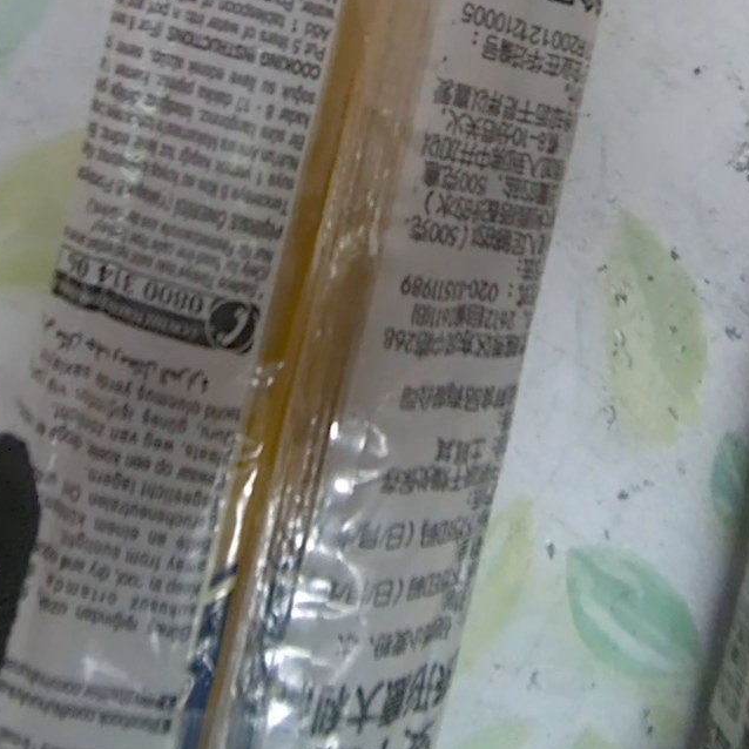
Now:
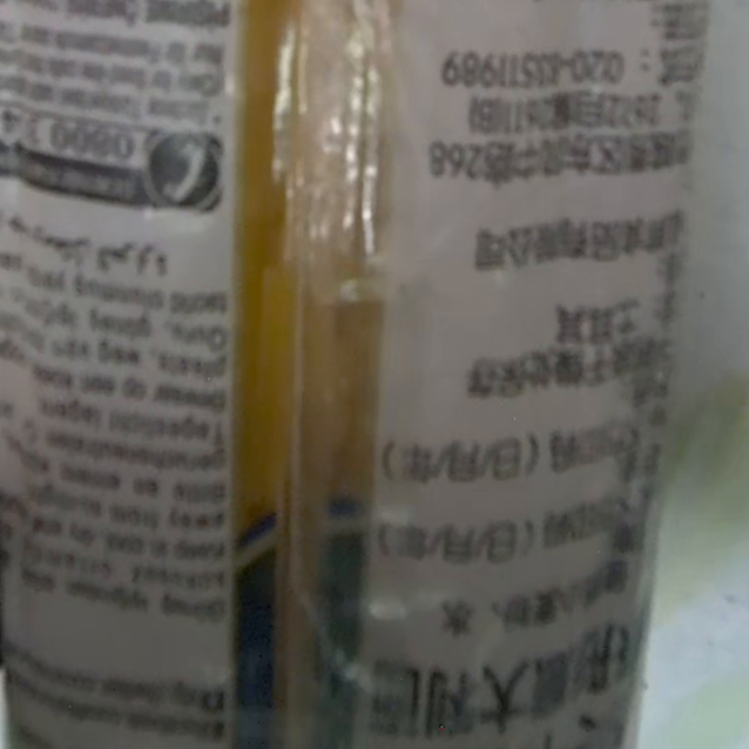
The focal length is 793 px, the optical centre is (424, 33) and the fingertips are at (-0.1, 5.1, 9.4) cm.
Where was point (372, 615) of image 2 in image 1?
[292, 641]
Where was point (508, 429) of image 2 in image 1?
[399, 516]
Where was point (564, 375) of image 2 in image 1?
[436, 483]
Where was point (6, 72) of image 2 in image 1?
[111, 240]
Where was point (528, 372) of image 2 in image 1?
[416, 479]
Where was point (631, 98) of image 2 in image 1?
[499, 312]
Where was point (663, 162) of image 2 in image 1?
[511, 353]
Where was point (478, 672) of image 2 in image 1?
[352, 687]
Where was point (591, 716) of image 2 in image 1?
[413, 730]
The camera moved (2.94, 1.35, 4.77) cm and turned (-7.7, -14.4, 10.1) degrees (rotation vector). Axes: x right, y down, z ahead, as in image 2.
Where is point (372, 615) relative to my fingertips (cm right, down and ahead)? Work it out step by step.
In image 1: (292, 641)
Lens distortion: small
With the camera's turn undone = (292, 641) rotated by (7.7, 14.4, -10.1) degrees = (586, 485)
Shift in x = 586 − 372 = 214 px
Pixels from centre = 586 − 424 = 162 px
Depth = (focal length × move right − pixels from centre × move ahead) ÷ shift = (793 × 2.94 − 162 × 4.77) ÷ 214 = (2331.42 − 772.74) ÷ 214 = 1558.68 ÷ 214 = 7.3 cm
Right of the camera ≈ -0.5 cm
Down from the camera ≈ 5.0 cm
From the fingertips = (right, down, depth) − fingertips = (-0.5, 5.0, 7.3) − (-0.1, 5.1, 9.4) = (-0.4, -0.1, -2.1) cm
Would the fingertips close on that exact spot? maybe
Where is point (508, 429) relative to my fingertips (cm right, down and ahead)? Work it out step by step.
In image 1: (399, 516)
Lens distortion: small
With the camera's turn undone = (399, 516) rotated by (7.7, 14.4, -10.1) degrees = (670, 374)
Shift in x = 670 − 508 = 162 px
Pixels from centre = 670 − 424 = 246 px
Depth = (focal length × move right − pixels from centre × move ahead) ÷ shift = (793 × 2.94 − 246 × 4.77) ÷ 162 = (2331.42 − 1173.42) ÷ 162 = 1158 ÷ 162 = 7.1 cm
Right of the camera ≈ 0.8 cm
Down from the camera ≈ 3.4 cm
From the fingertips = (right, down, depth) − fingertips = (0.8, 3.4, 7.1) − (-0.1, 5.1, 9.4) = (0.9, -1.7, -2.3) cm
Would the fingertips close on that exact spot? no
